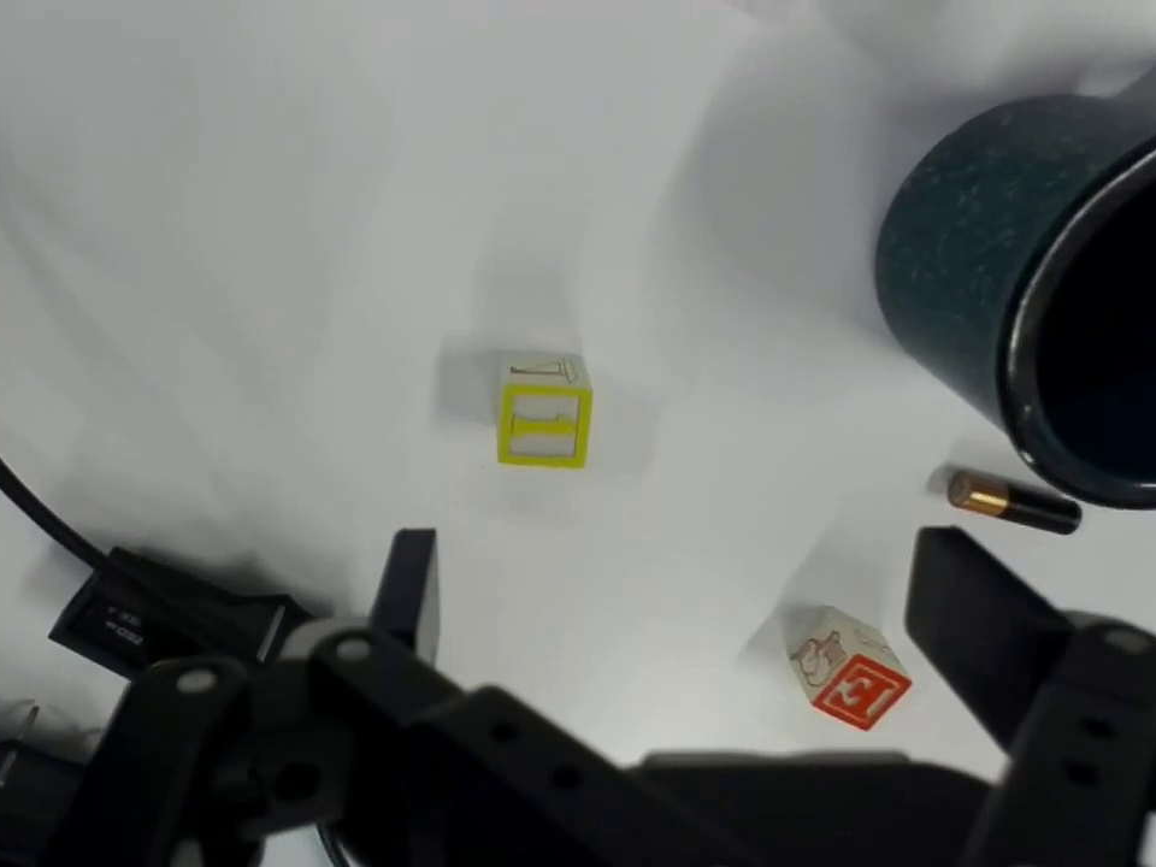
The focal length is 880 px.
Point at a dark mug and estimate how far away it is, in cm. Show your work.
Location: (983, 240)
Endpoints: (1075, 95), (1075, 501)
Size in the image = 501 - 95 = 406 px
Real size ≈ 11.8 cm
Distance from the camera = focal length * real size / size in the image = 880 * 11.8 / 406 = 25.6 cm
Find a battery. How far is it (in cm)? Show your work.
Location: (1014, 499)
Endpoints: (948, 485), (1080, 519)
Size in the image = sqrt((1080 - 948)^2 + (519 - 485)^2) = 136 px
Real size ≈ 5.0 cm
Distance from the camera = focal length * real size / size in the image = 880 * 5.0 / 136 = 32.4 cm
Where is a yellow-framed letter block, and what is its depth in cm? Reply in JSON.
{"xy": [543, 416], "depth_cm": 30.0}
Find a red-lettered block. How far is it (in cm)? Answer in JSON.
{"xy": [849, 671], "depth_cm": 33.9}
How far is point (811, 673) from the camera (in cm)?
35.3
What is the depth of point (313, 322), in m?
0.306
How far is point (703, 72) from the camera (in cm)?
27.7
